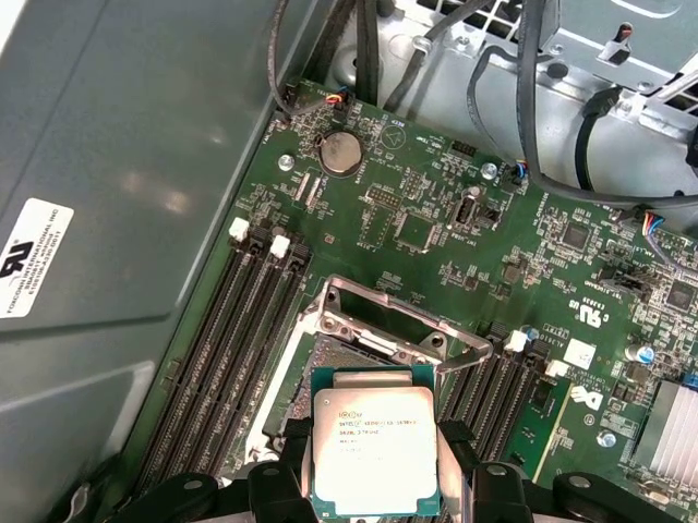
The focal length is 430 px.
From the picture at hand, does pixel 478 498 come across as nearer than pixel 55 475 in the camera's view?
Yes

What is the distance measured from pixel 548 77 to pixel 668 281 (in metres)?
0.122

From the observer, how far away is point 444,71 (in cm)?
23.3

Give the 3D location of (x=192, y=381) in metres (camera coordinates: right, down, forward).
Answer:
(-0.076, 0.056, 0.208)

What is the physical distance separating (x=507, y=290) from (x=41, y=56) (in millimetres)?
194

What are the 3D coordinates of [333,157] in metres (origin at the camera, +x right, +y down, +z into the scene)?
(-0.008, -0.054, 0.211)

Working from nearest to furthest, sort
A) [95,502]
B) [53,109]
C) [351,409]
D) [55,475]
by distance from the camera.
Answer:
[53,109]
[351,409]
[55,475]
[95,502]

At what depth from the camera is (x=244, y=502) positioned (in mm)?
98

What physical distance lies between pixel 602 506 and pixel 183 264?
0.173 m

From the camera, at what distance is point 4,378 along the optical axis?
0.113 metres

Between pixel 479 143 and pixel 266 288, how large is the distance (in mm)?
135

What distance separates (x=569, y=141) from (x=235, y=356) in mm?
205

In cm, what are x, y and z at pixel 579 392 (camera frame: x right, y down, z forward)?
(11.2, 6.1, 20.7)

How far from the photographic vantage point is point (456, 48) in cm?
23.3

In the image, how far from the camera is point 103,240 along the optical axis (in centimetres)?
12.9

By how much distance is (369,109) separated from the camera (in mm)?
217

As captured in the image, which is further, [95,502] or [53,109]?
[95,502]

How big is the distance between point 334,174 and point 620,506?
0.169m

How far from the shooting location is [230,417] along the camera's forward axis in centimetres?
20.7

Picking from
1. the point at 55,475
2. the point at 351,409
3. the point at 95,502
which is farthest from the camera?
the point at 95,502

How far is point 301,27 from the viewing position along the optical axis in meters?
0.209

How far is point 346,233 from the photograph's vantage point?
21.3 cm
